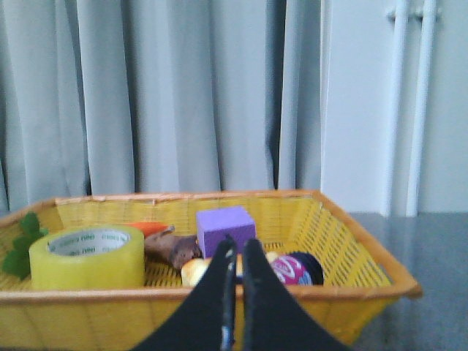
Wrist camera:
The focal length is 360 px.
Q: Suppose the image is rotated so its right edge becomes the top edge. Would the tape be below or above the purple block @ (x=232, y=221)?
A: below
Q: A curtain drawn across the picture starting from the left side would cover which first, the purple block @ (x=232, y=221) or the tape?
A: the tape
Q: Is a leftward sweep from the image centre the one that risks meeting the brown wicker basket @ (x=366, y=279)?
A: no
